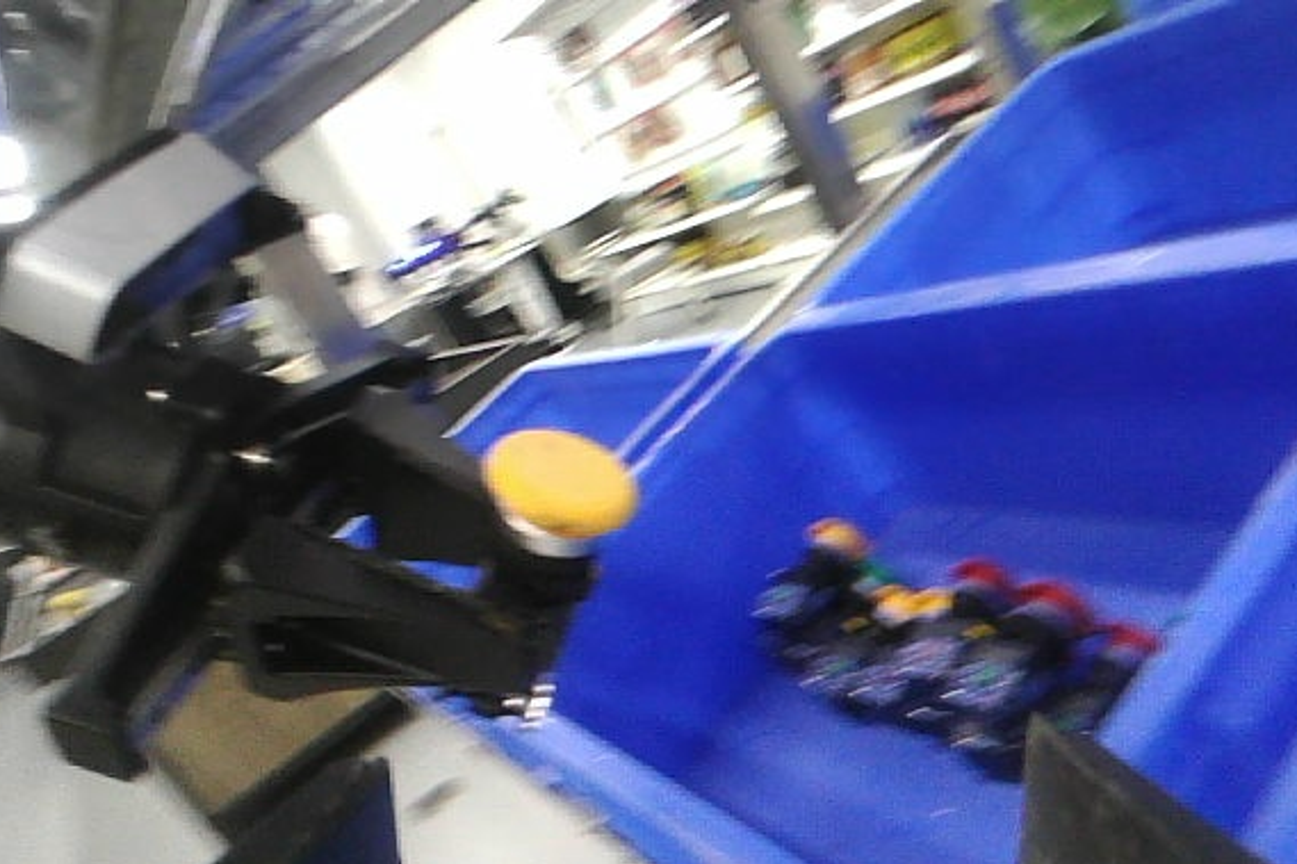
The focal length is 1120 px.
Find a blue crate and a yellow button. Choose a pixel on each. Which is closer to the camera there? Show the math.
Blue crate: at (1227, 115), depth ≈ 77.0 cm
Yellow button: at (548, 477), depth ≈ 27.5 cm
Compare the depths: 27.5 < 77.0
Answer: yellow button
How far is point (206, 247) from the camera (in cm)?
28.6
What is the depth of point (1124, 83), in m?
0.806
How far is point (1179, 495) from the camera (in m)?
0.580
